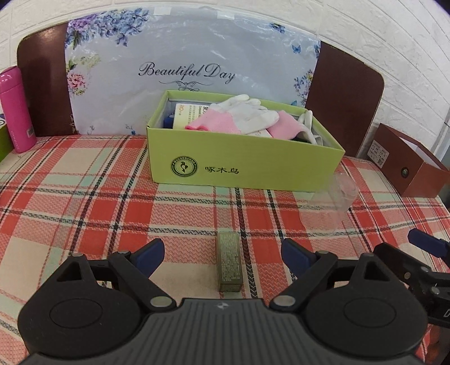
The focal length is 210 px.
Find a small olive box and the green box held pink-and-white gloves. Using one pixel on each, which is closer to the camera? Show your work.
Small olive box: pixel (229, 262), depth ≈ 19.6 cm
Green box held pink-and-white gloves: pixel (239, 118), depth ≈ 29.2 cm
Depths: 19.6 < 29.2
Answer: small olive box
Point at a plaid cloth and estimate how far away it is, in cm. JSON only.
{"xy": [84, 180], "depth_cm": 27.0}
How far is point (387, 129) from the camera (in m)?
0.406
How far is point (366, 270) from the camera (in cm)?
7.7
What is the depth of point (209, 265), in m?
0.214
